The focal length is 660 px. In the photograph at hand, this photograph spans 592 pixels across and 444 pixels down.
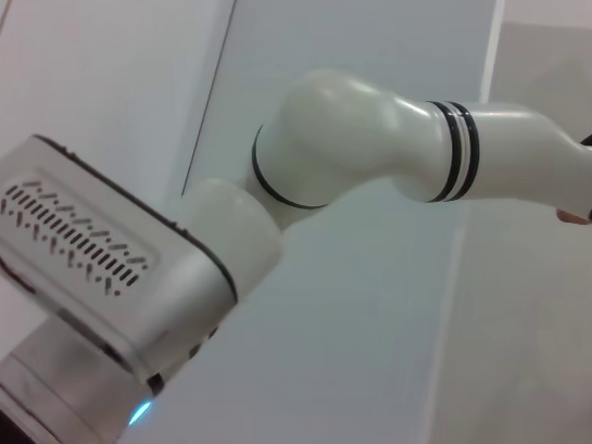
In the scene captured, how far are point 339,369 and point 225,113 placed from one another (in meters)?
0.389

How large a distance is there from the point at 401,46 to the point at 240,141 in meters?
0.254

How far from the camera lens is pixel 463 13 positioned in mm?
876

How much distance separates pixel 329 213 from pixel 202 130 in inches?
8.94

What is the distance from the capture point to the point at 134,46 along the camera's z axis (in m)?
0.784

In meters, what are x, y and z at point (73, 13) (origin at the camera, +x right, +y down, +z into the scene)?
(-0.227, -0.213, 0.680)

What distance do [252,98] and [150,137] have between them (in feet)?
0.543

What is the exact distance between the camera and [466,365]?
1.597 m

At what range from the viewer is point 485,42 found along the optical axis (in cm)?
85.7

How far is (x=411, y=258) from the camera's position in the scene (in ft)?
2.692

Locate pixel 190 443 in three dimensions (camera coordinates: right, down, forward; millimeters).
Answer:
(-132, 279, 841)

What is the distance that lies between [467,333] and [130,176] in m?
1.059

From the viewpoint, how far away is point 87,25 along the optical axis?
2.303 feet

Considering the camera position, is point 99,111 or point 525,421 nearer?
point 99,111

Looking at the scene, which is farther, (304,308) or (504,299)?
(504,299)

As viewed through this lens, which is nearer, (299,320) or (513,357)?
(299,320)

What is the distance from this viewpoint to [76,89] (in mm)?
702

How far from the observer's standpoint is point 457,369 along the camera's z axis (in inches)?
62.90

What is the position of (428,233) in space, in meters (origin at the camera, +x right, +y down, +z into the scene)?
(0.165, 0.015, 0.822)

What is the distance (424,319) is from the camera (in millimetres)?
799

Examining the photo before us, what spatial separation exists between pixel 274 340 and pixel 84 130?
13.49 inches
